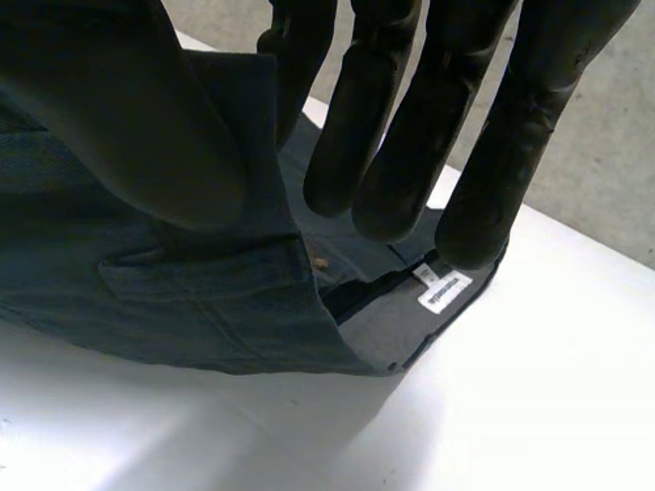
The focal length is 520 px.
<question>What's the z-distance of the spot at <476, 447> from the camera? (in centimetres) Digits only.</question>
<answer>25.2</answer>
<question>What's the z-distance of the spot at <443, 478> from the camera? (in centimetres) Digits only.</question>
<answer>22.8</answer>
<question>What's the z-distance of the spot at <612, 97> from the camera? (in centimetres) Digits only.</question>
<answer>59.2</answer>
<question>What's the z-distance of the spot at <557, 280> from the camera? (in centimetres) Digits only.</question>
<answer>48.0</answer>
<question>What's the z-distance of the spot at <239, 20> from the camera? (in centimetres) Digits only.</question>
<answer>78.0</answer>
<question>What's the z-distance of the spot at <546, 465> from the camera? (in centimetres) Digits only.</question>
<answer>26.0</answer>
